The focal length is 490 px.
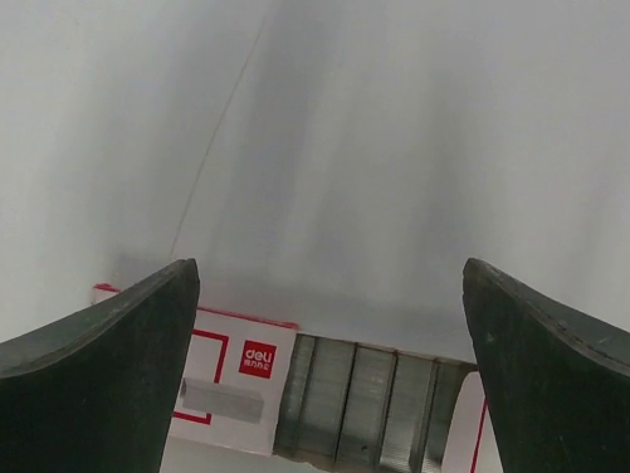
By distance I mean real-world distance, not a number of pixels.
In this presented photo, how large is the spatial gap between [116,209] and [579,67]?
0.171m

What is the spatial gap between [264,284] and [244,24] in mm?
96

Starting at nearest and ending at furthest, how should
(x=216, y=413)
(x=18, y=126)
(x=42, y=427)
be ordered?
1. (x=42, y=427)
2. (x=216, y=413)
3. (x=18, y=126)

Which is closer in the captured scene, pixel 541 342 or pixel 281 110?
pixel 541 342

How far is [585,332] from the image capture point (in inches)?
3.44

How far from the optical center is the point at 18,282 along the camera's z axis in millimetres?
174

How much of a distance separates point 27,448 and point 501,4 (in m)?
0.187

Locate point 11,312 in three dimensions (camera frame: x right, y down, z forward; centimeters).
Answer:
(-10.4, 2.6, 17.3)

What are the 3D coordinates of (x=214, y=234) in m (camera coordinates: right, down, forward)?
(-0.034, -0.001, 0.170)

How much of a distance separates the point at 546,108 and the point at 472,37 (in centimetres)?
3.7

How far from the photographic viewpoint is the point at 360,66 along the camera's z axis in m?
0.173

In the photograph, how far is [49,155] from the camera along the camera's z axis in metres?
0.178

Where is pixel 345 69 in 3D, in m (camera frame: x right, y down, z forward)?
(0.011, -0.060, 0.174)

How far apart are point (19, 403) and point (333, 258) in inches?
4.35

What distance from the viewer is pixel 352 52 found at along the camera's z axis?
0.572 ft

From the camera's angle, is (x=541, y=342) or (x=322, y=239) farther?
(x=322, y=239)

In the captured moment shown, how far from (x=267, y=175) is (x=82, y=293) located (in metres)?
0.075

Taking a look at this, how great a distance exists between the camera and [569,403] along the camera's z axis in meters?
0.082

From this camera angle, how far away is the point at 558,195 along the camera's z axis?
0.536 feet

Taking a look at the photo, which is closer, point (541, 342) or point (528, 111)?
point (541, 342)

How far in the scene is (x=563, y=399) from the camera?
83 millimetres

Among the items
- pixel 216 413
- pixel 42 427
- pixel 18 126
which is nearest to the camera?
pixel 42 427

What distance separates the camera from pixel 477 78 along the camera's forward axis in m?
0.170
